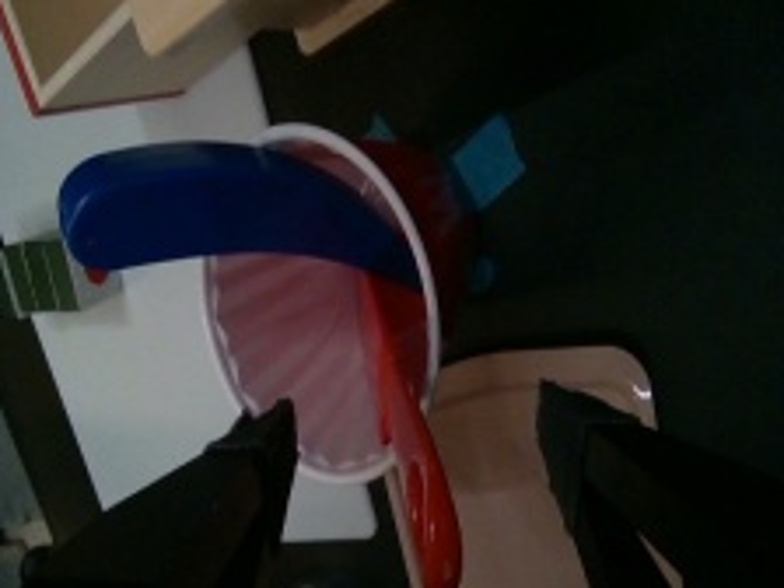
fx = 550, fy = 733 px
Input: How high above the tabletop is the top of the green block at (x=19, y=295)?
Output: 3 cm
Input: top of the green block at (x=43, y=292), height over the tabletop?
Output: 3 cm
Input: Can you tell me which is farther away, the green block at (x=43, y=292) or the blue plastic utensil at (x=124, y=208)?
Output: The green block
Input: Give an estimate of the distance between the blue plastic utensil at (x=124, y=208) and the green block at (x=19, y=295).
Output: 28 cm
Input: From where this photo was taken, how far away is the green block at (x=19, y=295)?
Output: 38 cm
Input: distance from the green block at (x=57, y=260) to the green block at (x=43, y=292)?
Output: 3 cm
